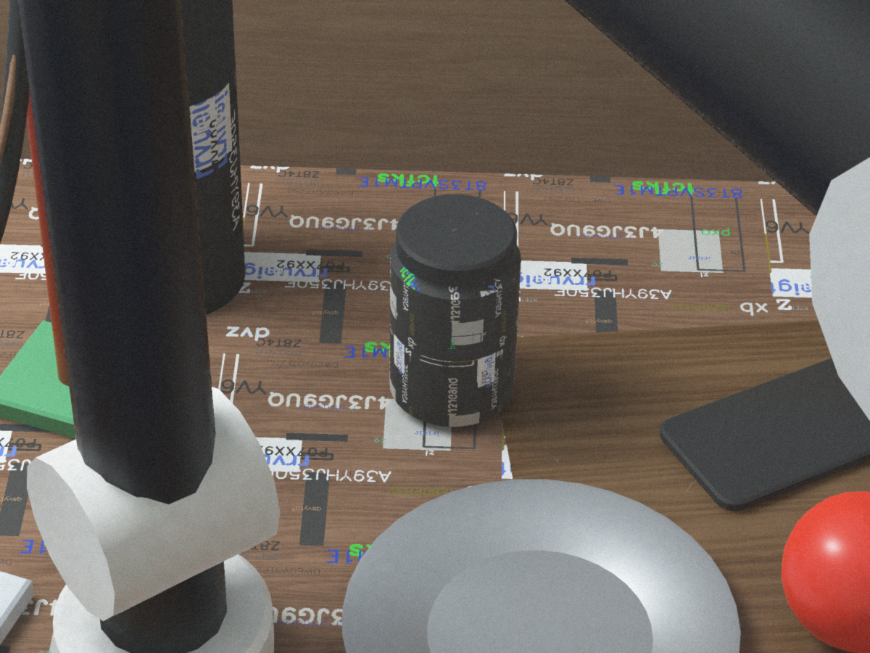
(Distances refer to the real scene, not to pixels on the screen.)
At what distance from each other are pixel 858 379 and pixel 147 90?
454 mm

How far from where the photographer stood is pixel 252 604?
1171mm

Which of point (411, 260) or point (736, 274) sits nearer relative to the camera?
point (411, 260)

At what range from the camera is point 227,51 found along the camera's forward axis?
4.245 feet

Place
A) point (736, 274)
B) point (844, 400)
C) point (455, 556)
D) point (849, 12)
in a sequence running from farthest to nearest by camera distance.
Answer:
1. point (736, 274)
2. point (844, 400)
3. point (455, 556)
4. point (849, 12)

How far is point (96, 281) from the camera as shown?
99.0 cm

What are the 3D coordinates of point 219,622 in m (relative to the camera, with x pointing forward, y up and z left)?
(1.156, -0.148, 0.108)

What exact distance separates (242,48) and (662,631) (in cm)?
71.4

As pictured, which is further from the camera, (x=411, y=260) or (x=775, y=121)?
(x=411, y=260)

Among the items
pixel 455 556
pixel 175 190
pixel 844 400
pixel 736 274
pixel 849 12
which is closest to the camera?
pixel 849 12

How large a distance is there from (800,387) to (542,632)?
9.60 inches

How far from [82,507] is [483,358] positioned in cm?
30.0

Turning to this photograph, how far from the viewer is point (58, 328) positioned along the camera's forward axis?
129.4cm

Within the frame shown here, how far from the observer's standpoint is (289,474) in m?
1.292

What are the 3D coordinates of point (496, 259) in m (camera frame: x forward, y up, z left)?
(1.248, 0.036, -0.034)

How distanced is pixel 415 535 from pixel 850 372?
70.4 cm

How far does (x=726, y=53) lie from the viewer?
1.857 ft

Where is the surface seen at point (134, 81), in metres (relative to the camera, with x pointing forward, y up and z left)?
(0.927, 0.098, 0.121)

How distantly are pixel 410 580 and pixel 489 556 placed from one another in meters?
0.048

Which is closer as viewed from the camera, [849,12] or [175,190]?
[849,12]

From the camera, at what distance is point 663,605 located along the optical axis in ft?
3.976

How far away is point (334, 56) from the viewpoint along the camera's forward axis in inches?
69.02

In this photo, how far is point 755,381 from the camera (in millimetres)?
1356
